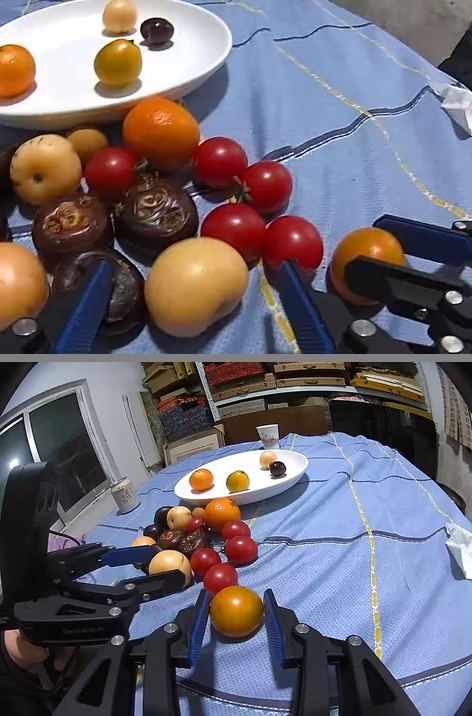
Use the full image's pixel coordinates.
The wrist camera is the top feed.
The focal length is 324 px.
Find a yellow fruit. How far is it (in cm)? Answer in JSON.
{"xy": [196, 285], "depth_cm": 11.2}
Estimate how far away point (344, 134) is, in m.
0.230
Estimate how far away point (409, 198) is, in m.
0.186
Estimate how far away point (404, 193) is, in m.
0.189
